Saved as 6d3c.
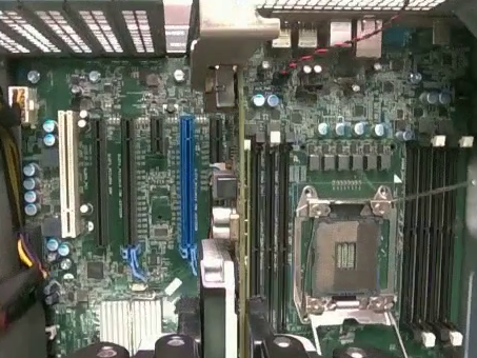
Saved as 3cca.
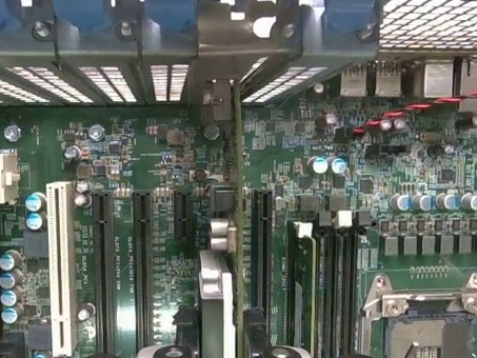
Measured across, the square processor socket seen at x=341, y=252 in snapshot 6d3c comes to 0.050 m.
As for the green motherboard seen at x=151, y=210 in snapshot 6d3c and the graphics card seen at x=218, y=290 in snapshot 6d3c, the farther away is the green motherboard.
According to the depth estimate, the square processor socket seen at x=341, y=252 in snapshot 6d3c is 0.305 m from the camera.
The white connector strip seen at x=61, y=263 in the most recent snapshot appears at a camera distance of 0.202 m.
